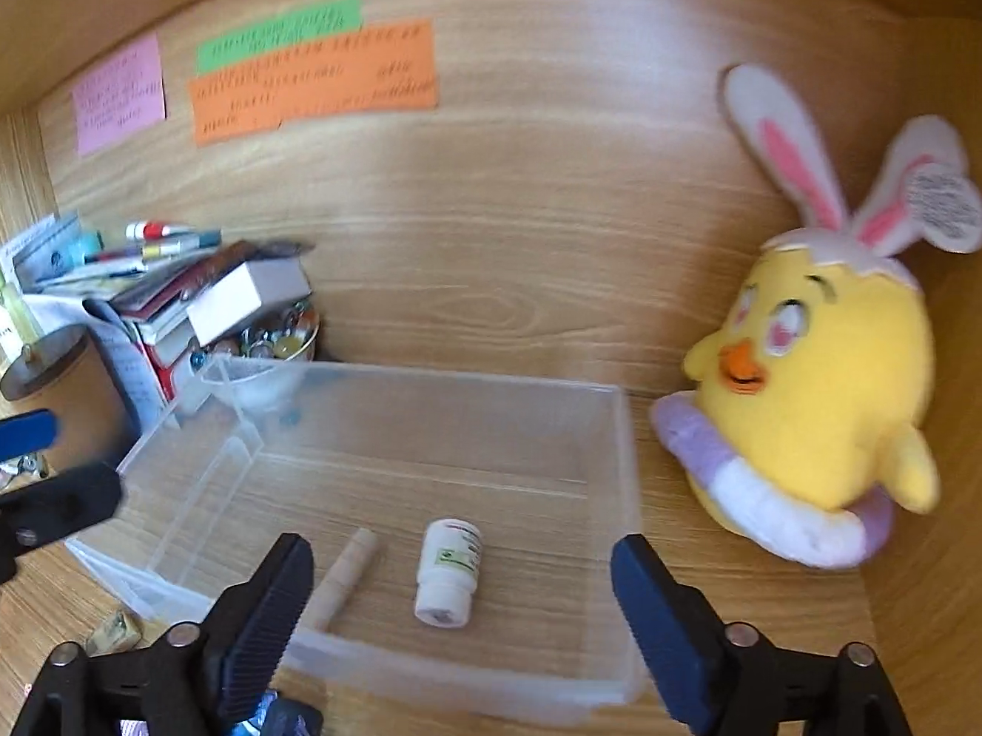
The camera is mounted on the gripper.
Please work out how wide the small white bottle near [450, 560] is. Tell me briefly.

Maybe 2.8 cm.

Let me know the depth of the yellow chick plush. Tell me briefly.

Approximately 16.6 cm.

